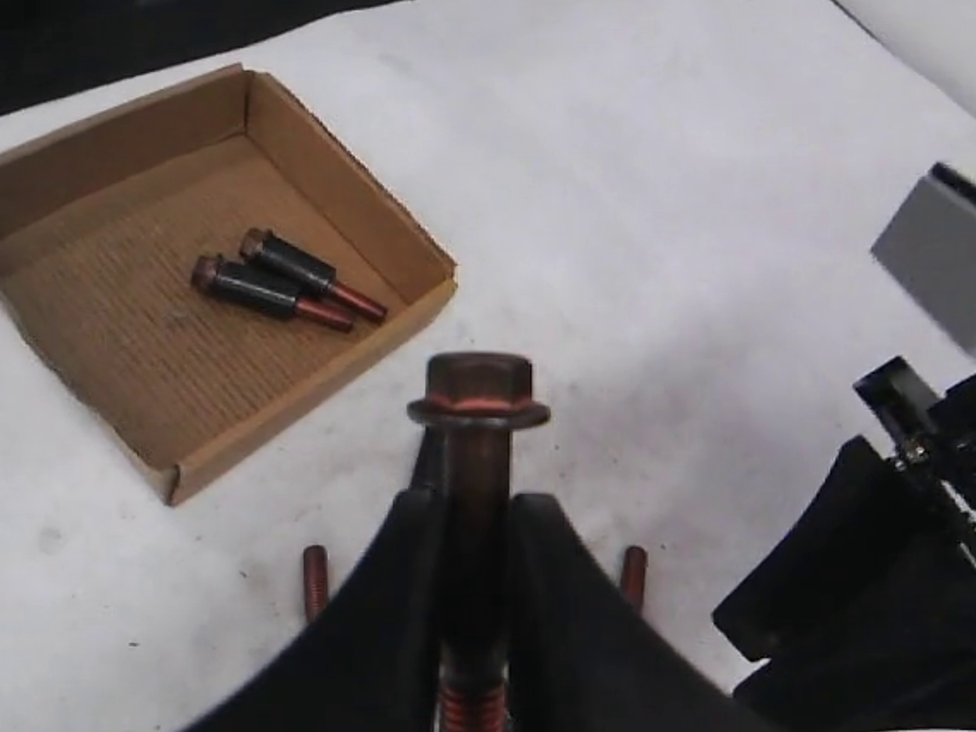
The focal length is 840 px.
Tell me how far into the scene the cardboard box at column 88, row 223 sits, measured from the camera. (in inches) 15 inches
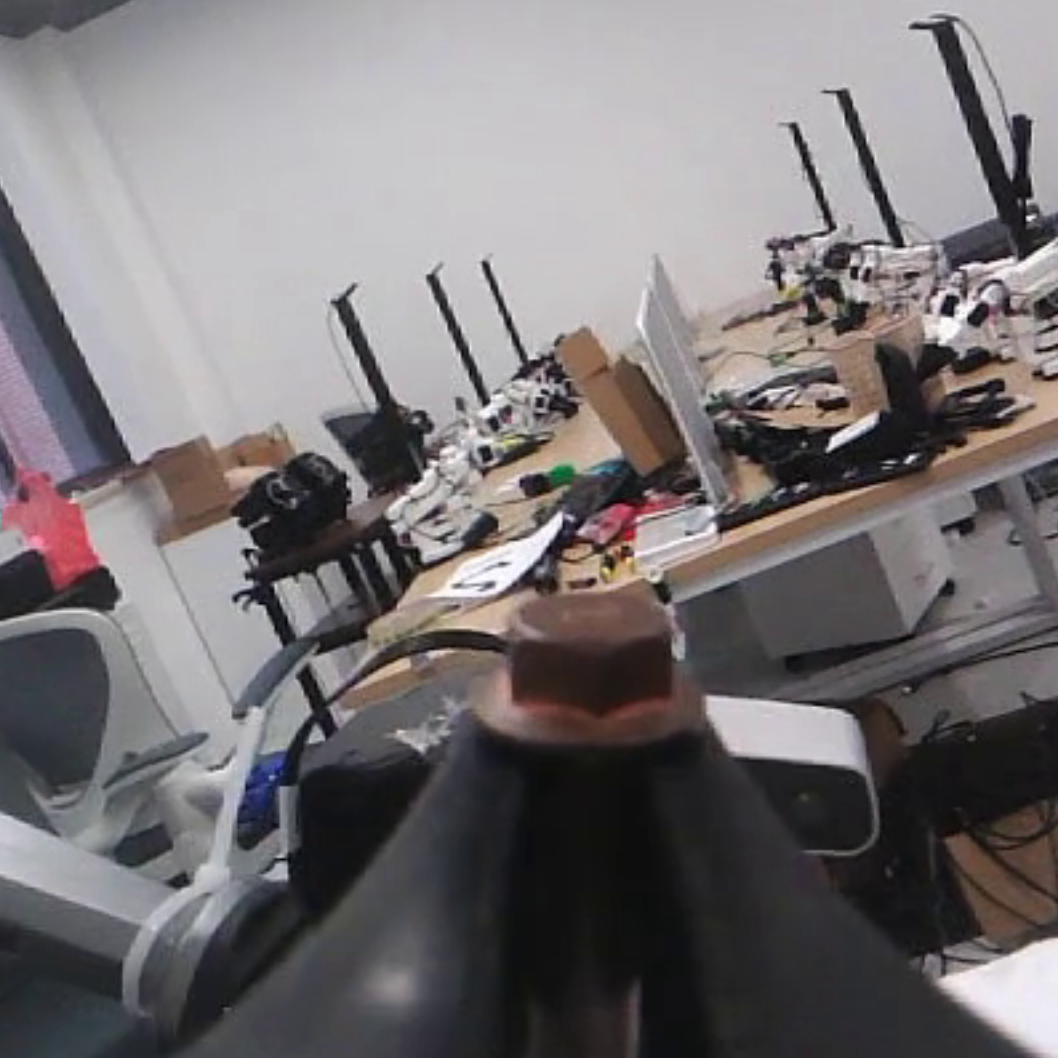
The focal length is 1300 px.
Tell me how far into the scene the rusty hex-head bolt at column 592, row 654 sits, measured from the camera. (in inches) 4 inches
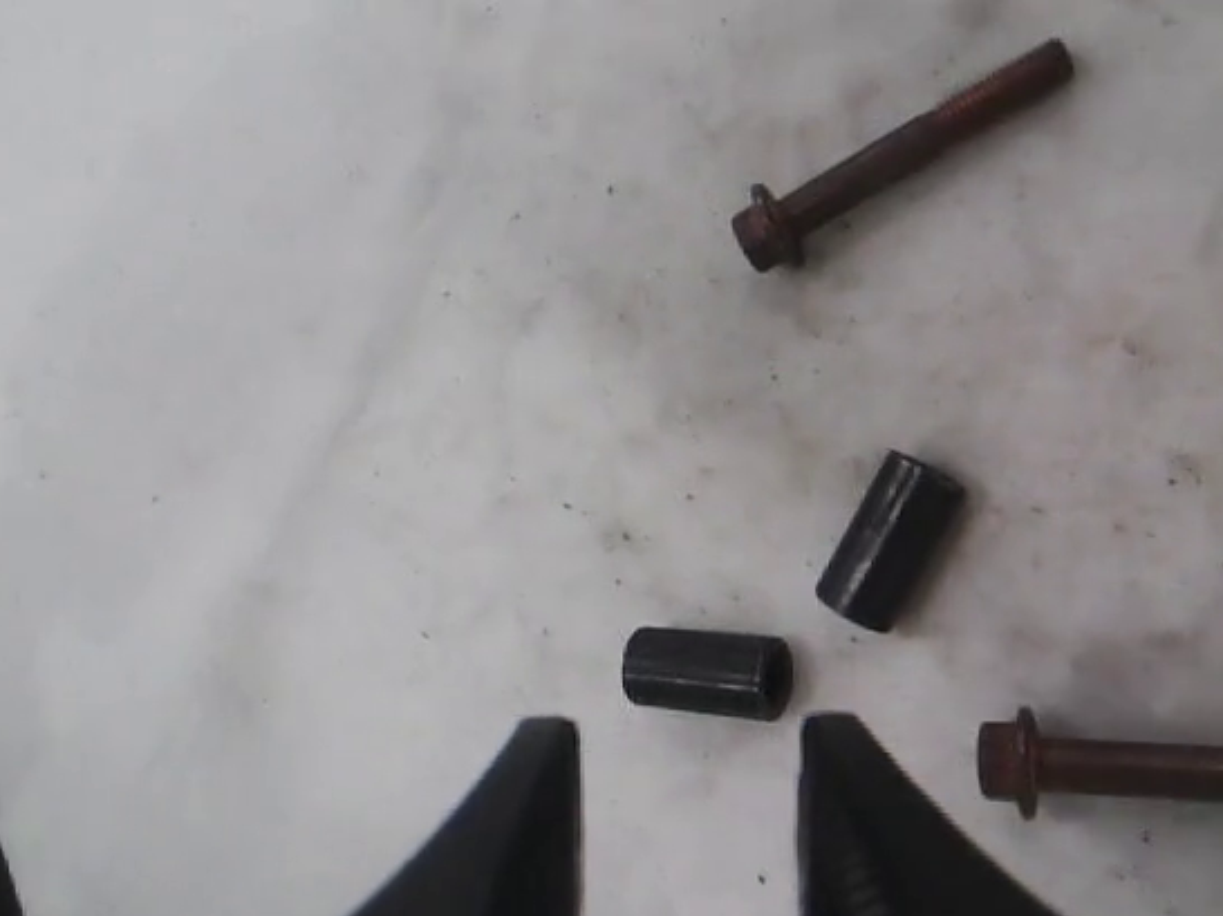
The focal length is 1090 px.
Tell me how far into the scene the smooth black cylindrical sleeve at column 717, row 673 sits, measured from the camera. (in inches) 9 inches
